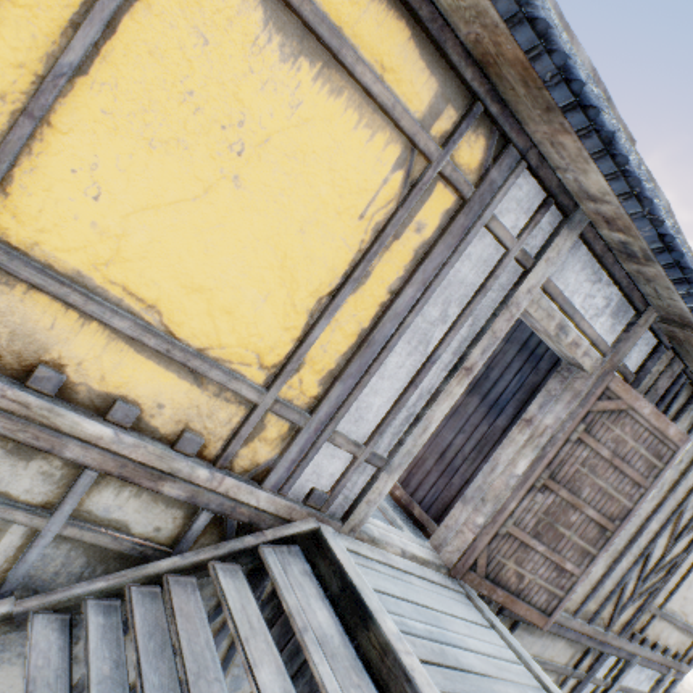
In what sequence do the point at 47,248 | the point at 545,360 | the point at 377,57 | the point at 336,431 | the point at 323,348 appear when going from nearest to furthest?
1. the point at 47,248
2. the point at 377,57
3. the point at 323,348
4. the point at 336,431
5. the point at 545,360

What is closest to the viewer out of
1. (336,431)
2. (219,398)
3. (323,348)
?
(219,398)

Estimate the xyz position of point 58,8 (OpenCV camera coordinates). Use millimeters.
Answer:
(-1181, -1387, 2005)

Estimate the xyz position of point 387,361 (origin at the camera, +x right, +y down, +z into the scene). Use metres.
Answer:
(0.27, 0.10, 3.49)

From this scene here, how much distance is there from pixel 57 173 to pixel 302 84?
1.26 m

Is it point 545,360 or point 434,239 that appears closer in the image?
point 434,239

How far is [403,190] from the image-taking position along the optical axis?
307cm

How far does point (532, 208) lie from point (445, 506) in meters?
3.42

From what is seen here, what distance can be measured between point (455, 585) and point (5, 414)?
3612 mm

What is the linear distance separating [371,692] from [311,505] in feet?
4.01

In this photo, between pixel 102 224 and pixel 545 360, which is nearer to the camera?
pixel 102 224

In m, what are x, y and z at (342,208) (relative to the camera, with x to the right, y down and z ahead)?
(-0.03, -0.79, 2.92)

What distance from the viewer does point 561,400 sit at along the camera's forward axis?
15.1 ft

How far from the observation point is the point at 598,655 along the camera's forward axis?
6.80 m

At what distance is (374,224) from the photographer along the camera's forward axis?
306 centimetres

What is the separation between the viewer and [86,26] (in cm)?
204

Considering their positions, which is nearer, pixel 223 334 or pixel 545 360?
pixel 223 334

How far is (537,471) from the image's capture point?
451cm

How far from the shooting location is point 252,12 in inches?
92.2

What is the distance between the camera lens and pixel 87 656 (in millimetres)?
2540

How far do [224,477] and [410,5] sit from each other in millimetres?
2837

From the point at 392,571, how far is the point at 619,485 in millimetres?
2354

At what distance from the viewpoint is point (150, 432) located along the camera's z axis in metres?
2.89
